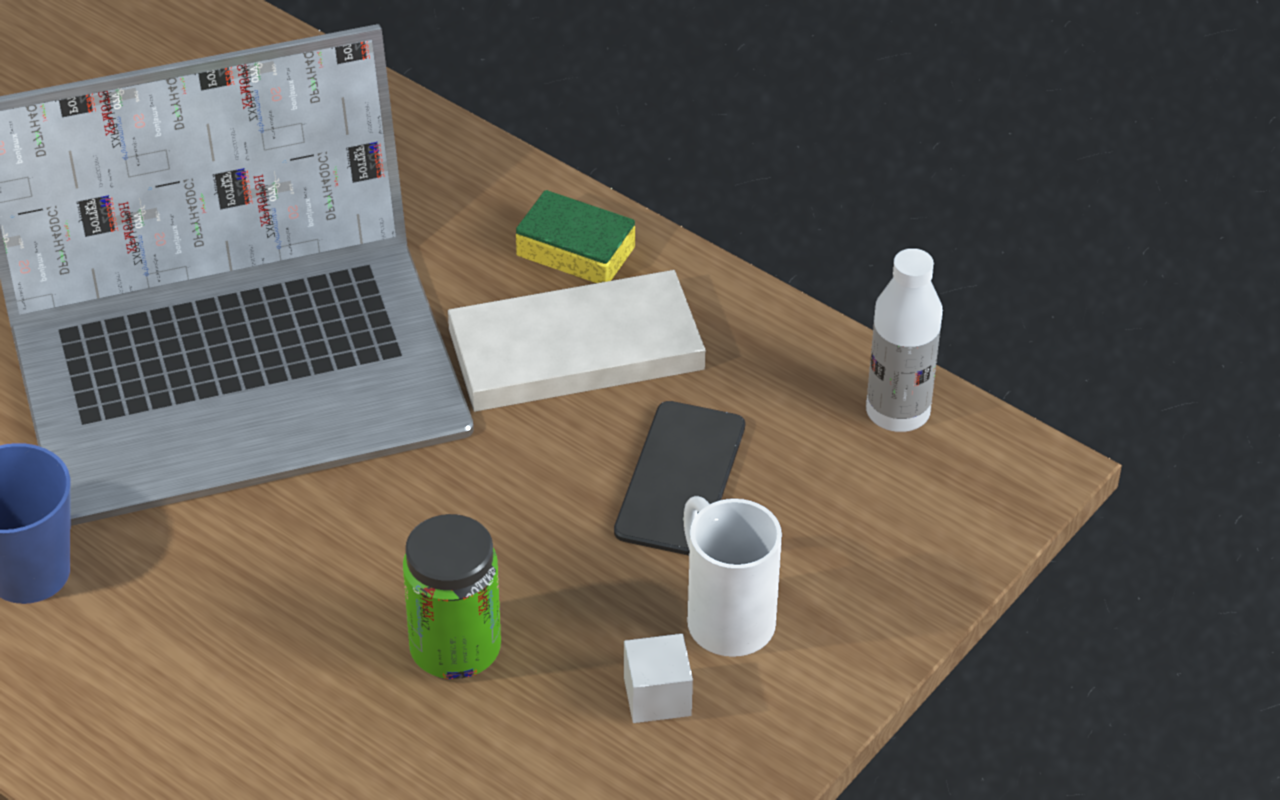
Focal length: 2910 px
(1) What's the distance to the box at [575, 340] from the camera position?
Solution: 2.38 m.
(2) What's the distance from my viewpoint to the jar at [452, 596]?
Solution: 2.09 m.
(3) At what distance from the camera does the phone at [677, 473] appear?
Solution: 2.30 m.
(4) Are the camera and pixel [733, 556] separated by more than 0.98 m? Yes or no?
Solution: Yes.
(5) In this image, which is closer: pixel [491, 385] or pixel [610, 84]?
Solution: Pixel [491, 385].
